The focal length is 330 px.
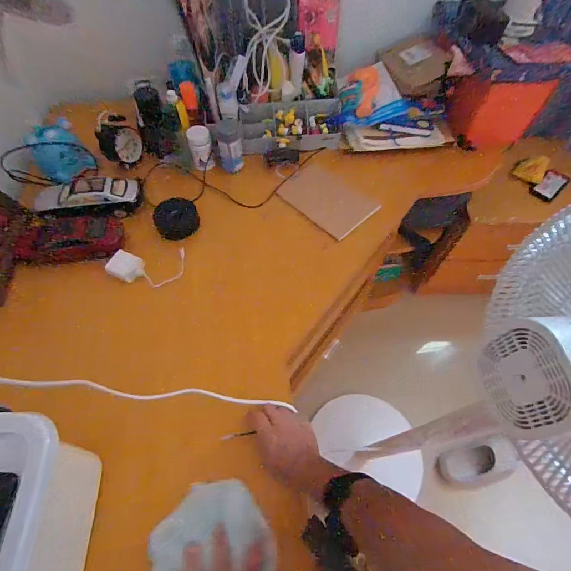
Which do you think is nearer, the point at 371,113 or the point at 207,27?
the point at 207,27

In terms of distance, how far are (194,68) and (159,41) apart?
7.8cm

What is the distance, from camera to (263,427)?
0.500 meters

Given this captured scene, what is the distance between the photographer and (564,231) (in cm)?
40.4

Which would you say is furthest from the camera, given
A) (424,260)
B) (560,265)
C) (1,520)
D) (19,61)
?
(424,260)

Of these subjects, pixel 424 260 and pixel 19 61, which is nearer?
pixel 19 61

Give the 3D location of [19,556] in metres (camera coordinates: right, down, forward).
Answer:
(-0.238, 0.242, 0.297)

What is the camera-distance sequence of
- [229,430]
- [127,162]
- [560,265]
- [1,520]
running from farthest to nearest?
[127,162] → [229,430] → [560,265] → [1,520]

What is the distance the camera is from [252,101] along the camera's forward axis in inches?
29.38

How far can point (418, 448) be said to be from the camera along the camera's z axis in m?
1.075

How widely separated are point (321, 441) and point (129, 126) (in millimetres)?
1014

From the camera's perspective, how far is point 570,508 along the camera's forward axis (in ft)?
1.269

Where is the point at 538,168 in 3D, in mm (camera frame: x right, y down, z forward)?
(787, -365, 1036)

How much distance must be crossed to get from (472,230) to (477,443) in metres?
0.636

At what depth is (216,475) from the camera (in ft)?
1.580

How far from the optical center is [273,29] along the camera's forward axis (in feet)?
2.325

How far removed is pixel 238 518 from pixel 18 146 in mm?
758

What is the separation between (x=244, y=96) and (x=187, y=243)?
1.180 ft

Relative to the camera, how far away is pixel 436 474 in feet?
3.392

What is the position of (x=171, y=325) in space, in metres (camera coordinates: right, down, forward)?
(-0.222, 0.077, 0.649)

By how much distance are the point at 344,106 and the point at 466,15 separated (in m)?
0.342

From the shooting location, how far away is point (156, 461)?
0.488 metres
